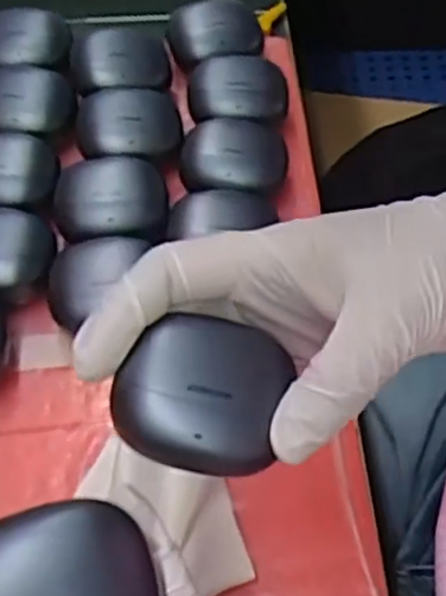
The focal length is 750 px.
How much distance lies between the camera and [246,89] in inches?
16.76

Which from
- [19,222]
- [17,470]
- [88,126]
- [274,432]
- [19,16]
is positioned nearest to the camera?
[274,432]

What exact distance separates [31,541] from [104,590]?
0.078ft

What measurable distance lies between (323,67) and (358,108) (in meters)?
0.82

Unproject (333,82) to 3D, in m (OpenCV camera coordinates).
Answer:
(0.225, -0.429, 1.530)

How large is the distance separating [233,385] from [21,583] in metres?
0.08

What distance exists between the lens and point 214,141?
40.1 centimetres

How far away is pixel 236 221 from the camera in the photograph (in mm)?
370

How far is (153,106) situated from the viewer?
1.386 ft

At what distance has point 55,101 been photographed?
436 mm

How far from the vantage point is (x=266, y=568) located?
29.8 centimetres

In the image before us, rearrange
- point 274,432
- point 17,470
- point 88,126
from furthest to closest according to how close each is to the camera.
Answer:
point 88,126, point 17,470, point 274,432

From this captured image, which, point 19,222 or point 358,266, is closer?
point 358,266

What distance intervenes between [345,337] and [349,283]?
19 mm

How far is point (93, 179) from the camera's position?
1.288 ft

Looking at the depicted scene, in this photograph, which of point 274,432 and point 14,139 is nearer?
point 274,432

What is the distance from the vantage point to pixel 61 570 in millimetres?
198

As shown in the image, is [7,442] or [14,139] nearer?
[7,442]

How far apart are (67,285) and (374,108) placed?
0.50 m

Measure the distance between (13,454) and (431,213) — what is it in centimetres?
20.9

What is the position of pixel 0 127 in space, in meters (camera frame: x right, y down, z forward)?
(-0.119, -0.091, 0.426)

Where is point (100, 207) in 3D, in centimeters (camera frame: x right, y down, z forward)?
(-6.1, -4.4, 38.5)

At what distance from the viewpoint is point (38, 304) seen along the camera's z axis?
373 mm
